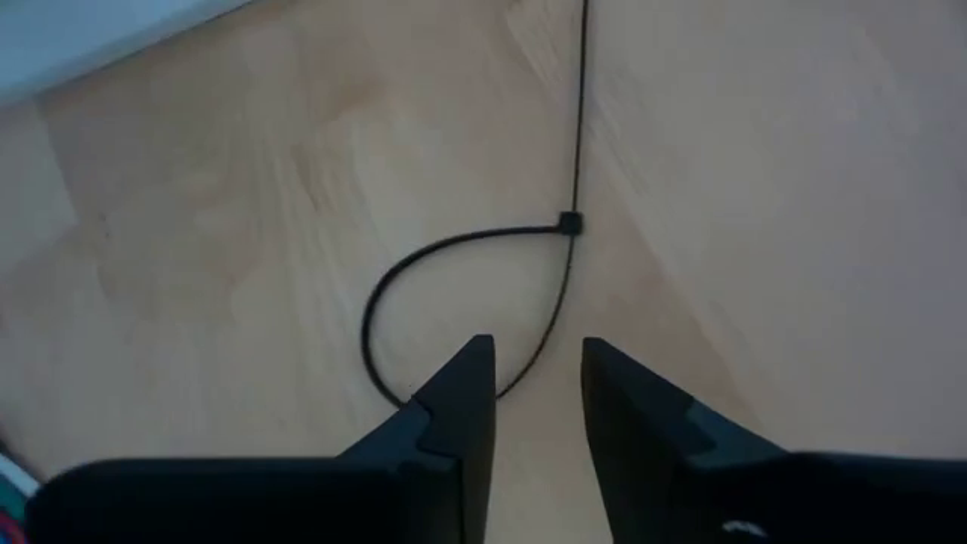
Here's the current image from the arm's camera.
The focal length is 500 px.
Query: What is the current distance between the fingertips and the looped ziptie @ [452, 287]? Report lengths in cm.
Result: My estimate: 5.8cm.
